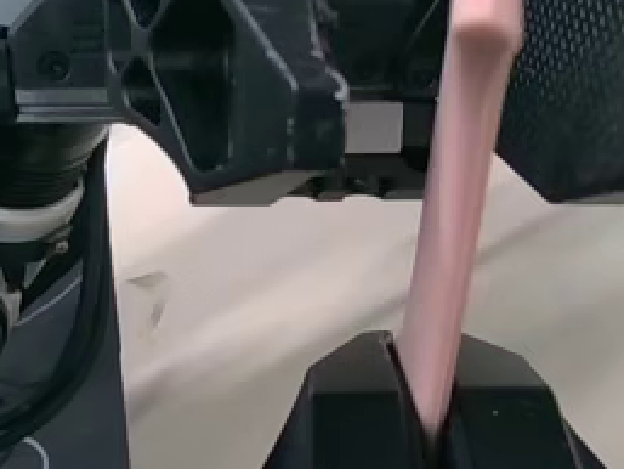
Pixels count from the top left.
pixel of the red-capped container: No red-capped container in this image
camera range to the point at (32, 185): 279 mm
Distance (the point at (27, 164), the point at (331, 331)): 115 mm
pixel of the pink strap: (462, 142)
